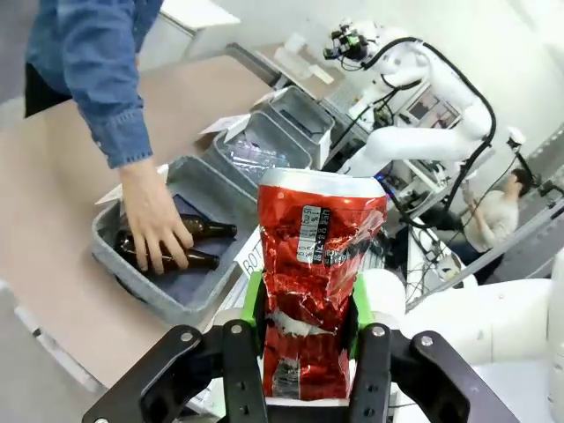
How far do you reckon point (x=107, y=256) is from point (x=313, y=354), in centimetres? Close to 41.6 centimetres.
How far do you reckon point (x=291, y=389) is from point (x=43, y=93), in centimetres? Close to 92.0 centimetres.
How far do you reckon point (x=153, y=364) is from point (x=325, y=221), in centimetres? Close to 7.6 centimetres.
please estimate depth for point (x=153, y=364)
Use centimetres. Point (x=153, y=364) sits about 9.1 centimetres away.
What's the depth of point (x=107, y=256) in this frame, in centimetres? Maybe 43.3 centimetres.
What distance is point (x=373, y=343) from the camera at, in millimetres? Roughly 105 millimetres from the viewpoint.
